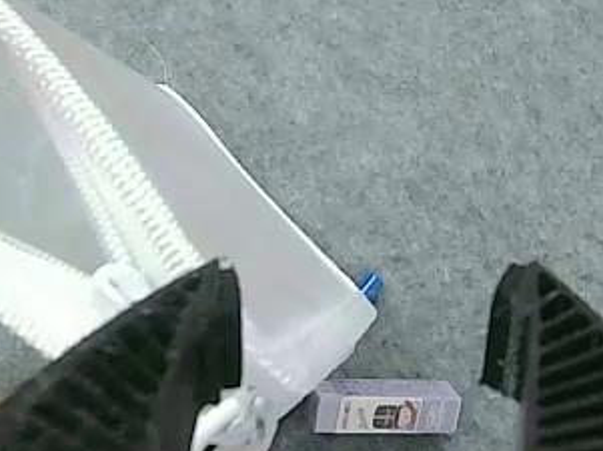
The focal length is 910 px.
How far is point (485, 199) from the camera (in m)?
0.414
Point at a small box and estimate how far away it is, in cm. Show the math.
Pixel: (387, 409)
Opposite edges: (386, 379), (386, 433)
Apparent size = 433 - 379 = 54 px
True size ≈ 2.0 cm
Distance from the camera = focal length × true size / apparent size = 910 × 2.0 / 54 = 33.7 cm
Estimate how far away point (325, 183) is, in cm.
39.4
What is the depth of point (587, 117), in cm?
44.7
